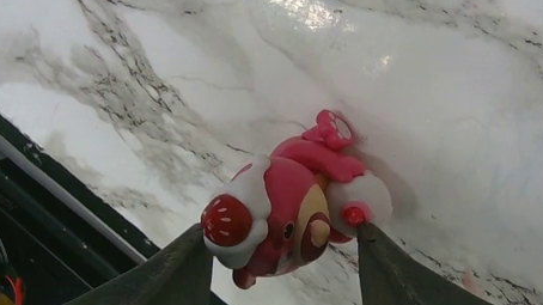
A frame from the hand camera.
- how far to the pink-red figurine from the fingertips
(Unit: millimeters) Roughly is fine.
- 22 millimeters.
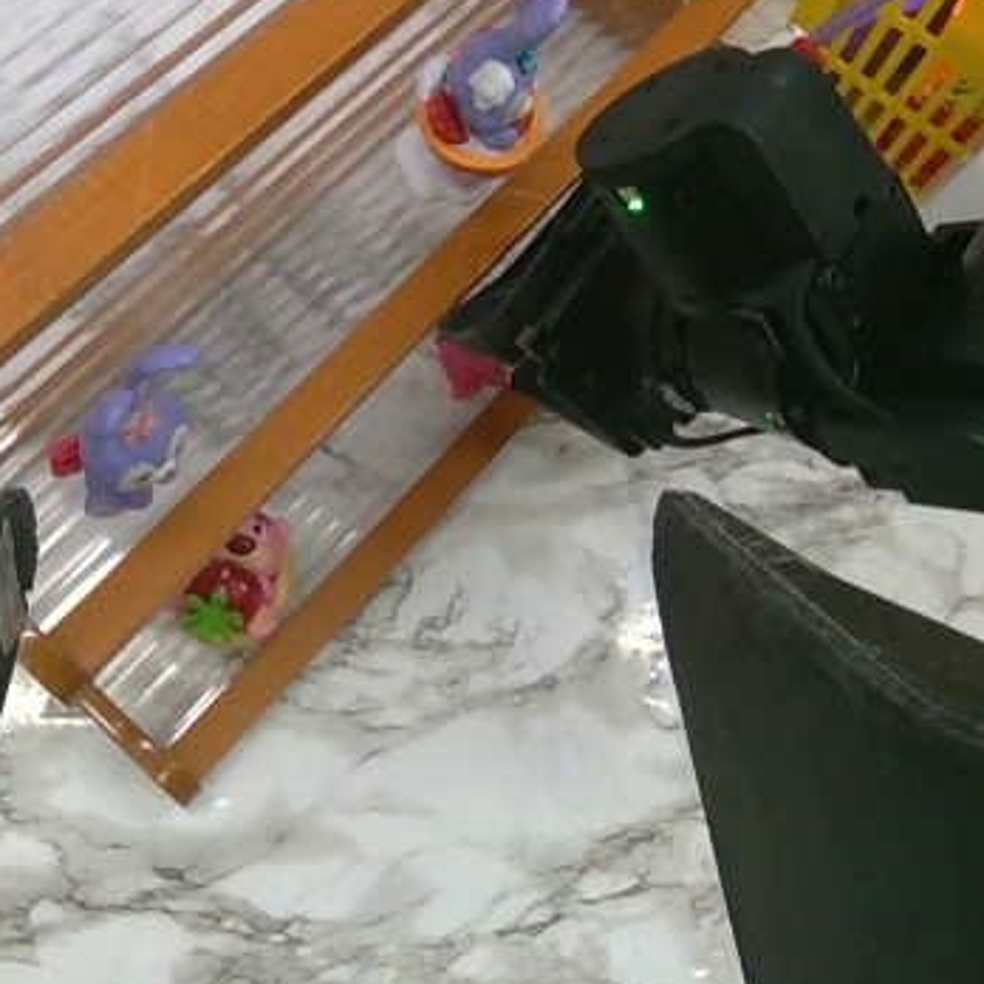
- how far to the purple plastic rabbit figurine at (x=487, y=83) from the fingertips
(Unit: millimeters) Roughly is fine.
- 252 millimeters.
